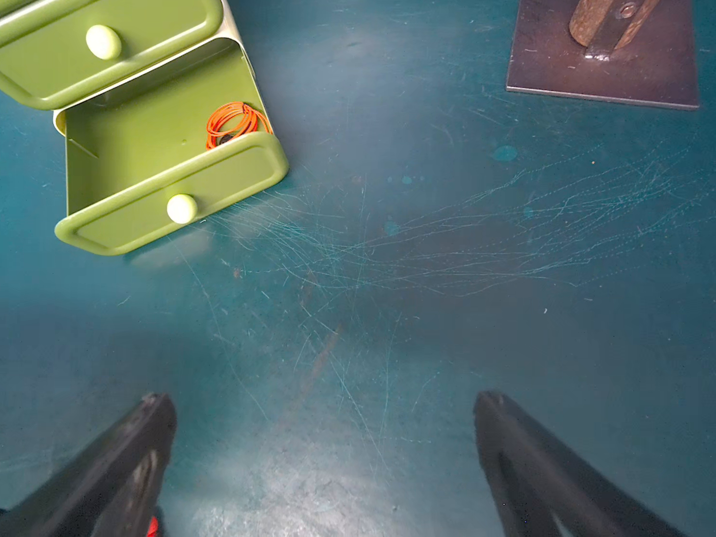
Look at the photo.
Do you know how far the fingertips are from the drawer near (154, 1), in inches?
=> 12.1in
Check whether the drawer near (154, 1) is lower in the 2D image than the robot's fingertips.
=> no
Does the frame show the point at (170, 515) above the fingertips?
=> no
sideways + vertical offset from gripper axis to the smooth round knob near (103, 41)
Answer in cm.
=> 17.5cm left and 10.2cm up
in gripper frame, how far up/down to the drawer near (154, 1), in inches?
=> 5.1in up
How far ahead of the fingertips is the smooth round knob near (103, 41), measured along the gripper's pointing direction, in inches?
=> 9.3in
